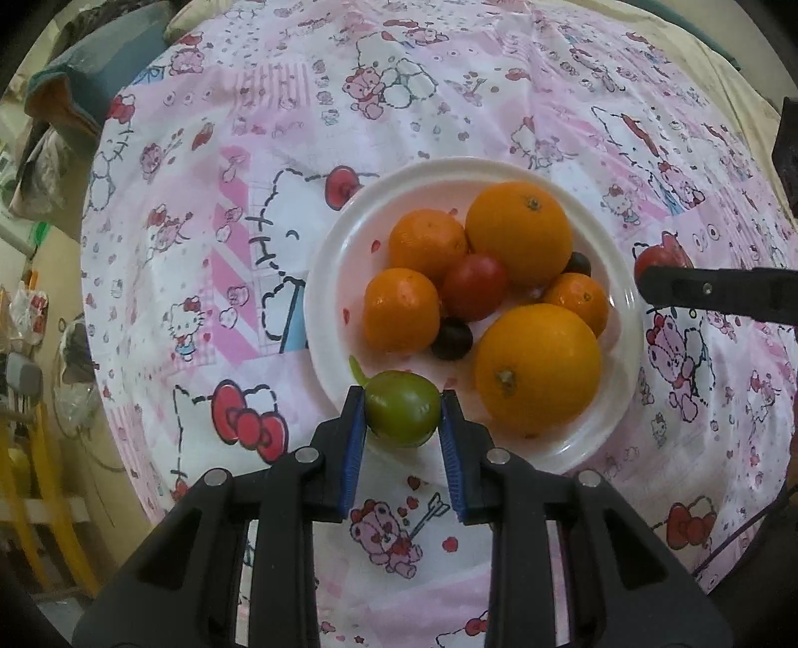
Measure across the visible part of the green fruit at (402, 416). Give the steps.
Actual size ≈ 2.9 cm
Edges: (402, 371), (402, 446)
Size in pixels = 446 - 371 = 75 px
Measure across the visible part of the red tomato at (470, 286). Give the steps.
Actual size ≈ 3.1 cm
Edges: (455, 264), (490, 314)
Size in pixels = √((490 - 455)² + (314 - 264)²) = 61 px
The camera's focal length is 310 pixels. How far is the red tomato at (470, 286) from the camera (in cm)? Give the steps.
Depth = focal length · actual size / size in pixels = 310 · 3.1 / 61 = 15.8 cm
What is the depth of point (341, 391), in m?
0.14
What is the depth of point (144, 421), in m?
0.14
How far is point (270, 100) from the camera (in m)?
0.21
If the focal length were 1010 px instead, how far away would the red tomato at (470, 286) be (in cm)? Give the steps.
Depth = focal length · actual size / size in pixels = 1010 · 3.1 / 61 = 51.3 cm
